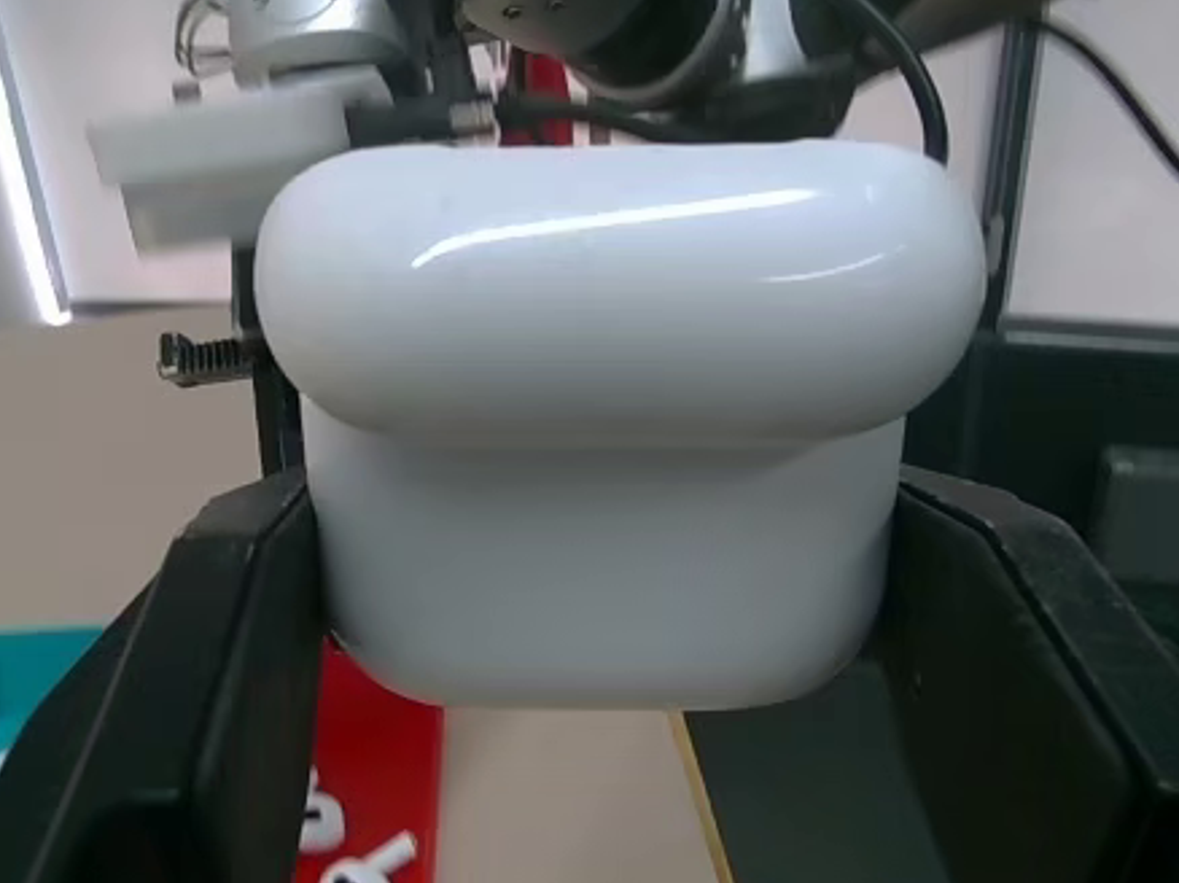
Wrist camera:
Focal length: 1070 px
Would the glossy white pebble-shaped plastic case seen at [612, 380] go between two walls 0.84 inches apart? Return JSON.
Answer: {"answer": false}
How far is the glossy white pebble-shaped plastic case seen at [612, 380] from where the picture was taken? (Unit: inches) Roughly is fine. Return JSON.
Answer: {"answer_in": 3}
